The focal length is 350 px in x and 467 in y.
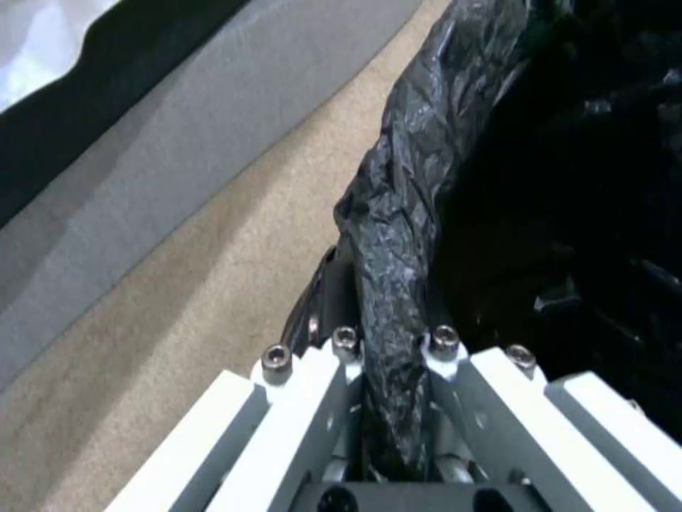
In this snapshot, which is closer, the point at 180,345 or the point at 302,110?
the point at 180,345

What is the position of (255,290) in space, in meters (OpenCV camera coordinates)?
(-0.116, 0.036, 0.470)

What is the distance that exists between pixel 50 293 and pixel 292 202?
31.2cm

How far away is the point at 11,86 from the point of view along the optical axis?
0.710 feet

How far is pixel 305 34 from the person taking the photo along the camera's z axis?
0.52 meters

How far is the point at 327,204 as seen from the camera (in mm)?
536

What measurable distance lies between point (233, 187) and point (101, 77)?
249 millimetres

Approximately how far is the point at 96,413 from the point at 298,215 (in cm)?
31.5

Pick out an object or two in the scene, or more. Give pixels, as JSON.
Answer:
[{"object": "black bag", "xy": [397, 235]}]

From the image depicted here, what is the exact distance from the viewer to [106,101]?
31.6 centimetres

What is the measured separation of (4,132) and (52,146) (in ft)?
0.12

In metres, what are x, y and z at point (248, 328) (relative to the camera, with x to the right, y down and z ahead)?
(-0.120, 0.071, 0.447)

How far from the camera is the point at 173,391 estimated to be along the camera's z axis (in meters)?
0.41

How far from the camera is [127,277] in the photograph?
47.1 centimetres

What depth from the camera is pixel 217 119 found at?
18.20 inches

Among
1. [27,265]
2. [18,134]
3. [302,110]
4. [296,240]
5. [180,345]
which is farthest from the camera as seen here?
[302,110]

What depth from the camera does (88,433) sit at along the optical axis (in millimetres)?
389

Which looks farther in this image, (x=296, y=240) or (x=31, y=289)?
(x=296, y=240)
